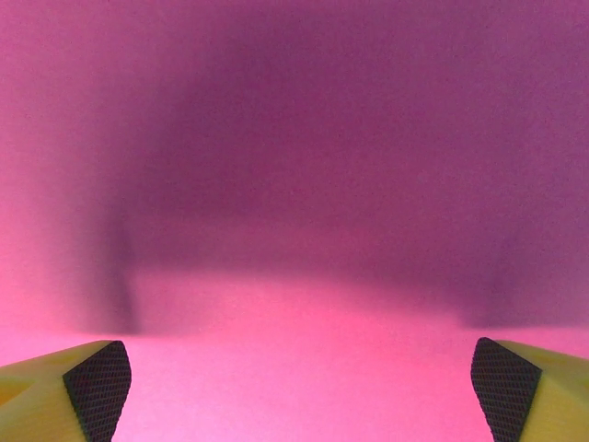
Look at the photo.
Tell me the distance from the viewpoint to the point at (339,73). Report lengths in cm. Answer: Somewhere near 8.3 centimeters.
How much distance separates the camera from the point at (484,87) (cm)? Answer: Estimated at 8.4 centimeters.
How much distance separates the camera from the point at (526,213) (cm)? Answer: It's roughly 9.4 centimeters from the lens.
How far does the point at (471,30) lie from the point of view of this shot (cm)? Answer: 8.0 centimeters, roughly.
